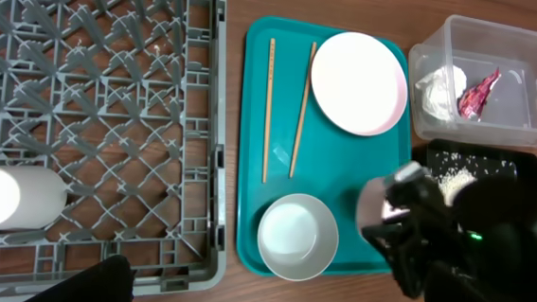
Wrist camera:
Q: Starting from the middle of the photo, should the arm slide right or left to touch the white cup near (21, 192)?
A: Left
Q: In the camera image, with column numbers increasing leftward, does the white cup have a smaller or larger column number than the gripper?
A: Larger
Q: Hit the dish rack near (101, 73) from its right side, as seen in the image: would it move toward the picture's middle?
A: No
